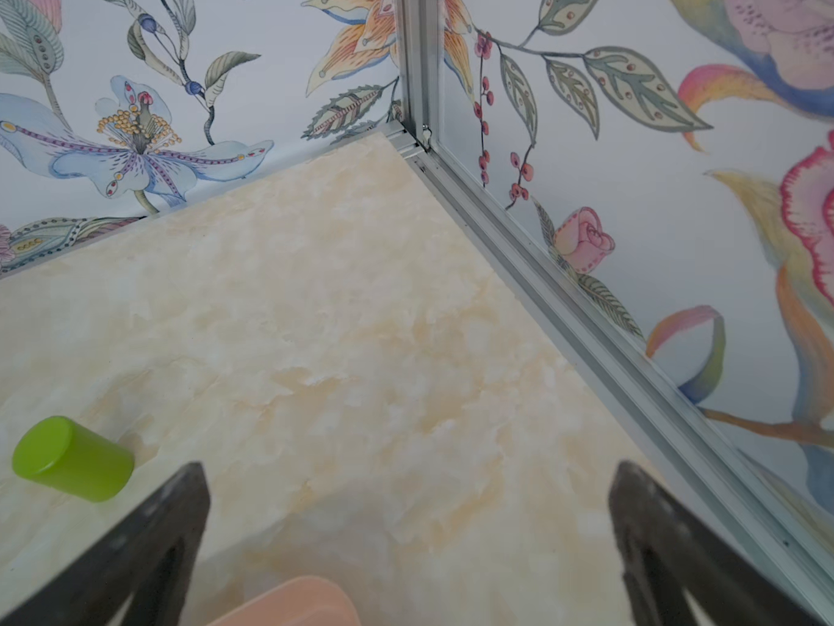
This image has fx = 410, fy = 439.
(1) The green cylinder length? Don't use digits.
Solution: six centimetres
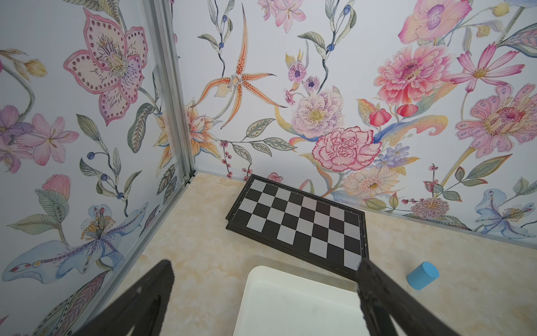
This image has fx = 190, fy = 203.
(2) The small blue cylinder length? Don't use digits.
Solution: six centimetres
